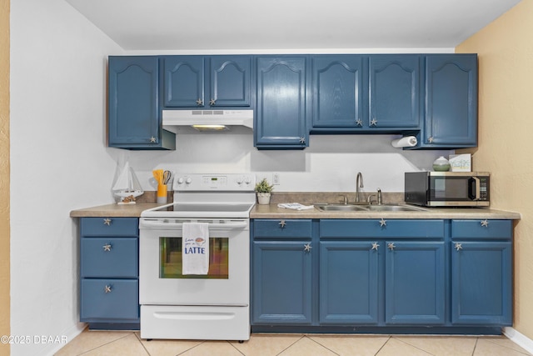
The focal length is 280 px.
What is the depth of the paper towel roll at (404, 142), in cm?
240.9
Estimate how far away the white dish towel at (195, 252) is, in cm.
196.1
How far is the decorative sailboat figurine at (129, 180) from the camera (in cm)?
257.6
